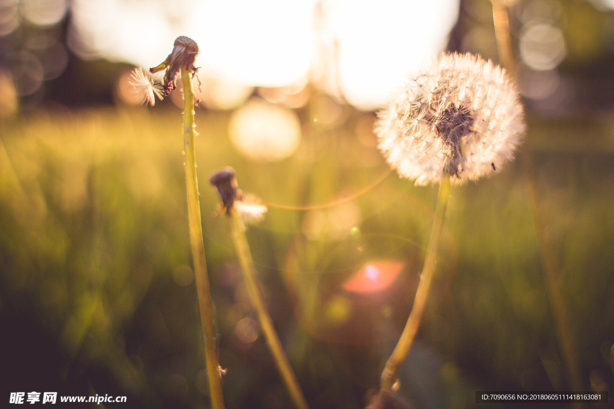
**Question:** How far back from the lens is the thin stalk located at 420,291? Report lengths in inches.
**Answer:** I'd say 4.0 inches.

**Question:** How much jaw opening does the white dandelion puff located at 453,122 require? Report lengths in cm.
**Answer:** Probably around 4.7 centimetres.

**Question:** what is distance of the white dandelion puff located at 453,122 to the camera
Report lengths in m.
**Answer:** Estimated at 0.125 metres.

